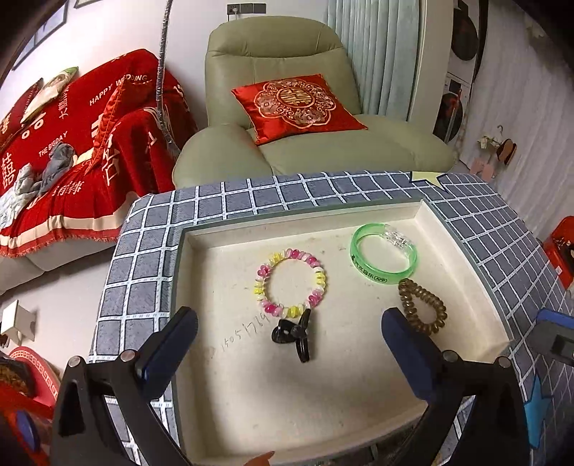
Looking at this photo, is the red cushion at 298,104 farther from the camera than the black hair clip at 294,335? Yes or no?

Yes.

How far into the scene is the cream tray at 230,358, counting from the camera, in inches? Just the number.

6.1

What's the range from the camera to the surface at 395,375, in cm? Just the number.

14.2

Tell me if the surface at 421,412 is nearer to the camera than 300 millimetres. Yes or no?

Yes.

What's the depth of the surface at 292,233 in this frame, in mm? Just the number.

239

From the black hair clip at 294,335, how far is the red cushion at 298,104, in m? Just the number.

0.784

